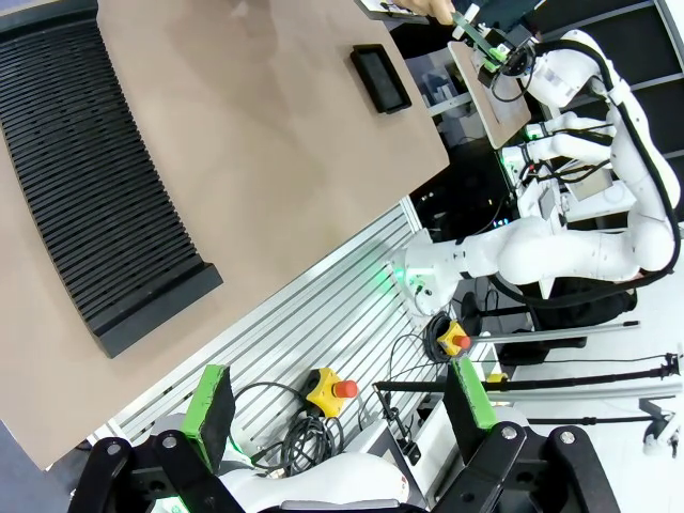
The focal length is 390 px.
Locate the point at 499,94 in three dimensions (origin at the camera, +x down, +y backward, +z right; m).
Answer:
(-1.003, -2.043, 0.946)

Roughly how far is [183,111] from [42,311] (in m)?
0.355

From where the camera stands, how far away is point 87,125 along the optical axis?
401 mm

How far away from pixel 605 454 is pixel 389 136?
8.570 ft

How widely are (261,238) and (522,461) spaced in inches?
21.65

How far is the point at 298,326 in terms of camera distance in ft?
2.665

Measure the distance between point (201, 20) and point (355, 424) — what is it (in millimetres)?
924

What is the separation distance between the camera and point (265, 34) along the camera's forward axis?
672mm

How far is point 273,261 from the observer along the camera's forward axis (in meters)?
0.613

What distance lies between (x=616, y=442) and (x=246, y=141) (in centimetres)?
291.4

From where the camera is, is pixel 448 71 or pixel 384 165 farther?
pixel 448 71

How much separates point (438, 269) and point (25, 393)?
965 millimetres

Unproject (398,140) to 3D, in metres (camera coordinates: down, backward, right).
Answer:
(-0.303, -0.928, 0.141)

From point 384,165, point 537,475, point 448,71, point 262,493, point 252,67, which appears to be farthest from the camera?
point 448,71

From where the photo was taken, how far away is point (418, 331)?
1.107 m

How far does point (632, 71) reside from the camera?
10.203ft

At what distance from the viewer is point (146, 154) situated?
460 mm

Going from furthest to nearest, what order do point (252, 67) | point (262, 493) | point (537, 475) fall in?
1. point (252, 67)
2. point (262, 493)
3. point (537, 475)

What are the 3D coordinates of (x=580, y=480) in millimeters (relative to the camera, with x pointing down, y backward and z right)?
(55, -73, 60)

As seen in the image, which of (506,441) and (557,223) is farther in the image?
(557,223)

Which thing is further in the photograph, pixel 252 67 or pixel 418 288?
pixel 418 288

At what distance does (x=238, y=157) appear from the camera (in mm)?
593

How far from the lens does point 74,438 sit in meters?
0.349
